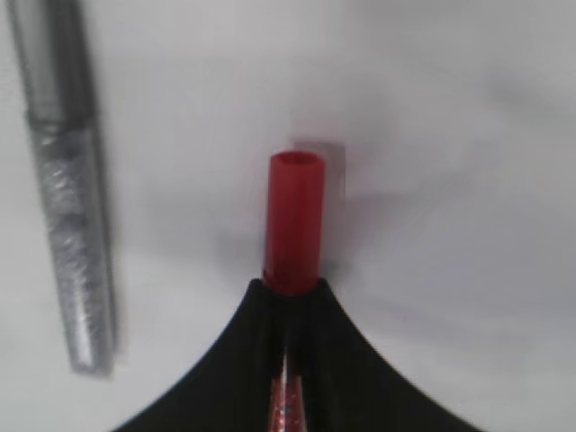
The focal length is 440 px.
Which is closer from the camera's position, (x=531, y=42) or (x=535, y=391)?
(x=531, y=42)

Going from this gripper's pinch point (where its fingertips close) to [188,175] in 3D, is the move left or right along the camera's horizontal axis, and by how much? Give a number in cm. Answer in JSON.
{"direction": "left", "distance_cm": 2.6}

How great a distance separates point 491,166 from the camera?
4.00 inches

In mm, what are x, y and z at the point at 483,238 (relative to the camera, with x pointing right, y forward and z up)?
(48, 111, -10)

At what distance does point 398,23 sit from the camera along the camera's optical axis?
0.296 feet

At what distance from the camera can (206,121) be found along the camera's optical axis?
10.8cm

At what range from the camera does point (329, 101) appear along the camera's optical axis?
0.330 ft

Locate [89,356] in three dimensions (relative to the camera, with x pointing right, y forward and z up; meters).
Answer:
(-0.066, 0.146, -0.052)

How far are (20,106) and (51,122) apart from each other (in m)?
0.020

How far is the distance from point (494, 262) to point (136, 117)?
0.098 metres

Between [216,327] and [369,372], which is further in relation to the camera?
[216,327]

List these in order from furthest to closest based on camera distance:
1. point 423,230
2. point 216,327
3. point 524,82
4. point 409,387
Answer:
point 216,327, point 423,230, point 524,82, point 409,387

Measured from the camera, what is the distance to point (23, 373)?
0.179m

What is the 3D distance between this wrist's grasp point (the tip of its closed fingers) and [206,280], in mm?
28

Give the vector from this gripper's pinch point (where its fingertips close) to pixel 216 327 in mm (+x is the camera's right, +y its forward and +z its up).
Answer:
(-23, 23, -16)

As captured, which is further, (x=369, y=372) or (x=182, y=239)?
(x=182, y=239)

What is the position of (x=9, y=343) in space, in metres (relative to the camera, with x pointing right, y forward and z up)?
(-0.108, 0.171, -0.055)

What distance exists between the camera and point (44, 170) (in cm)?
11.2

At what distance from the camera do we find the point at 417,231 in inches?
4.47

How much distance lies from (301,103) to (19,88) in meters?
0.073

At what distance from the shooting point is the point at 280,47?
9.6 centimetres

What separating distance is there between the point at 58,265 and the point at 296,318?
0.235ft

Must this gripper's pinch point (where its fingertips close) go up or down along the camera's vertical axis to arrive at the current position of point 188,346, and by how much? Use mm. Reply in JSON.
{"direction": "down", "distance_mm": 25}

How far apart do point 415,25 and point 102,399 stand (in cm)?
17.6

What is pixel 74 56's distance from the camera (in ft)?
0.327

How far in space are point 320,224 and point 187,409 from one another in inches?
1.96

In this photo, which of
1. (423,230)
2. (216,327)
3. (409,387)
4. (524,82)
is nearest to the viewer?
(409,387)
